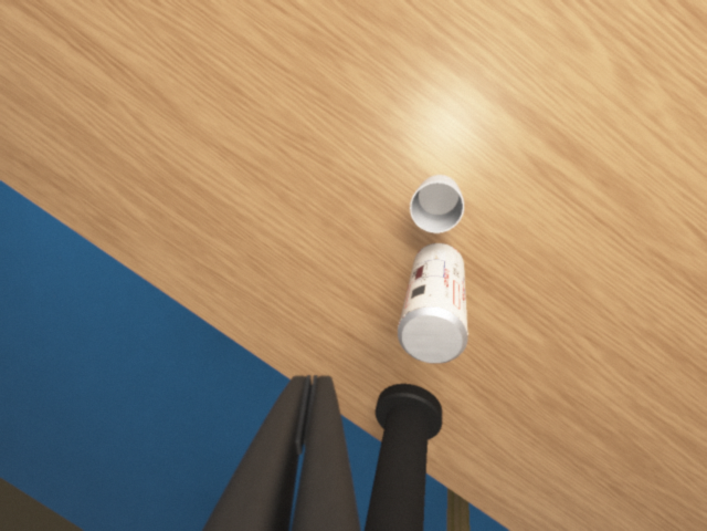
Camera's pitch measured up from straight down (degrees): 30
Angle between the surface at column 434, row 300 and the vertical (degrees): 0
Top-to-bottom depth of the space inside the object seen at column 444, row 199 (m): 0.041
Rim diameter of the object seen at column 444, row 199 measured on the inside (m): 0.045
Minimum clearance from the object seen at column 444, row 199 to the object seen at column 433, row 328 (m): 0.026
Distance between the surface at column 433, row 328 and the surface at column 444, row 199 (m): 0.145
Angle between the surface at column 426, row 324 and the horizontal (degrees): 0
